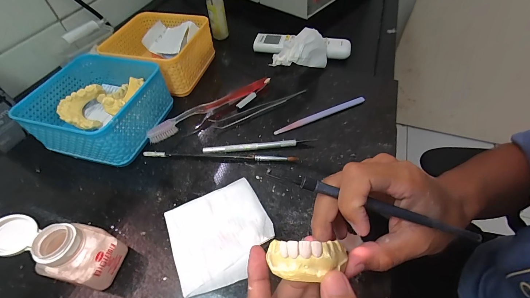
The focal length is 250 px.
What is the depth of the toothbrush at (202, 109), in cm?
34.6
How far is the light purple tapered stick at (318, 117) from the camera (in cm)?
33.9
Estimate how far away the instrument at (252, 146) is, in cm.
31.0
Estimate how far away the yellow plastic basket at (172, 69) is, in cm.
40.1
